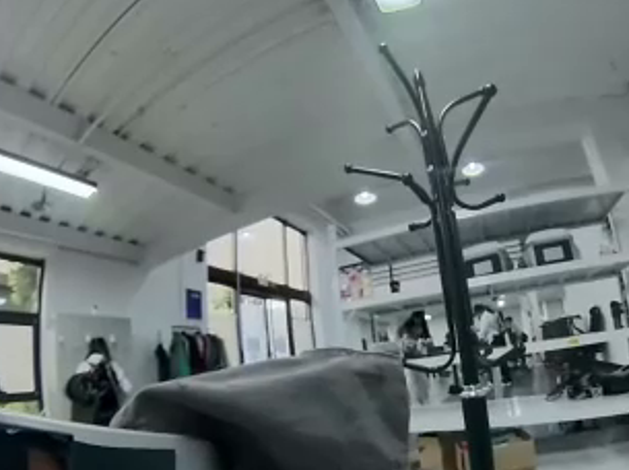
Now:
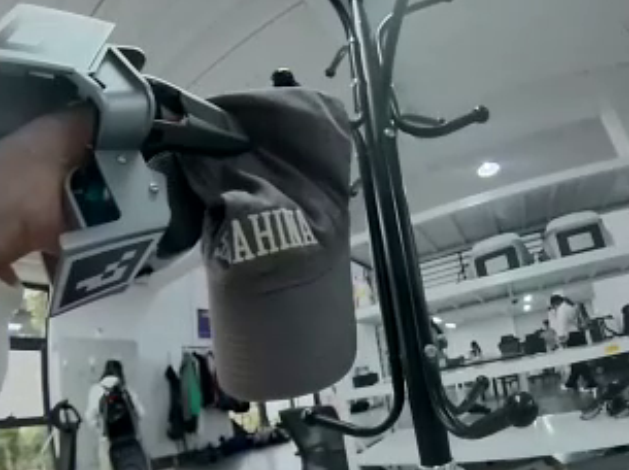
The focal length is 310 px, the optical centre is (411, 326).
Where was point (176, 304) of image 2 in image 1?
[166, 283]
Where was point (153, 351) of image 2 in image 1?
[144, 329]
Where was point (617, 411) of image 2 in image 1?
[576, 394]
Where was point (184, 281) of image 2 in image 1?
[175, 262]
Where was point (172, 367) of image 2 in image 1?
[162, 346]
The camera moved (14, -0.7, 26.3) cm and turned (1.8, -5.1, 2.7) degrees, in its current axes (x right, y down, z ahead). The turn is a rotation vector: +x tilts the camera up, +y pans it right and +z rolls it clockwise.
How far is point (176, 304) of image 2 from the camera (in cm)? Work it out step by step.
Match in image 1: (166, 283)
Lens distortion: too large to triangulate
Estimated depth ≈ 339.0 cm
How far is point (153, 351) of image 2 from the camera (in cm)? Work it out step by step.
Match in image 1: (144, 329)
Lens distortion: too large to triangulate
Estimated depth ≈ 301.9 cm
